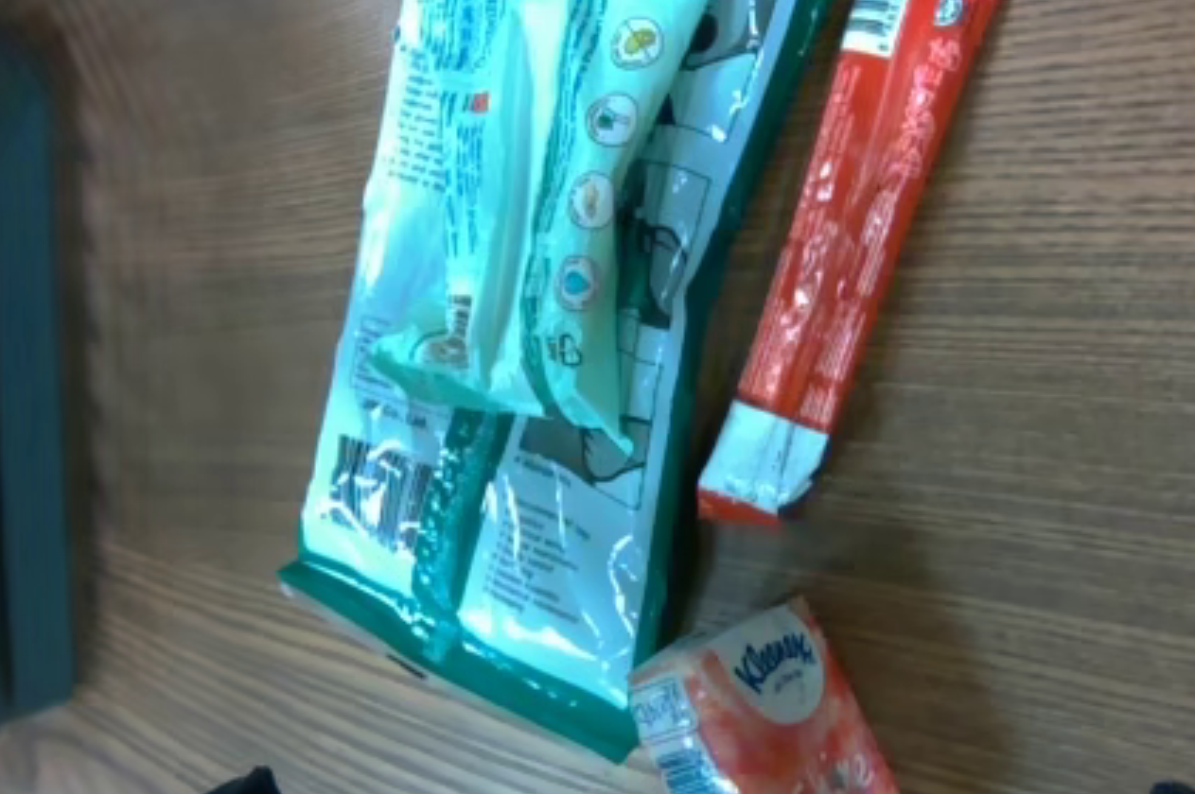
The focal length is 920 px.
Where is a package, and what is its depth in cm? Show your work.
Location: (918, 24)
Endpoints: (792, 224), (893, 263)
Size in the image = √((893 − 792)² + (263 − 224)²) = 108 px
True size ≈ 2.5 cm
Distance = focal length × true size ÷ size in the image = 920 × 2.5 ÷ 108 = 21.3 cm
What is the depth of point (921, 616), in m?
0.221
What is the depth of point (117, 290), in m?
0.392
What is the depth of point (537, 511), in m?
0.262
